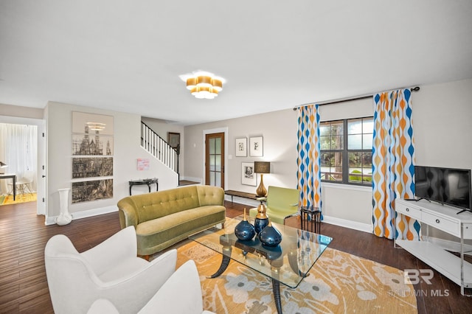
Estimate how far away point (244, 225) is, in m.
2.281
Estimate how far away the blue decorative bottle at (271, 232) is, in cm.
214.1
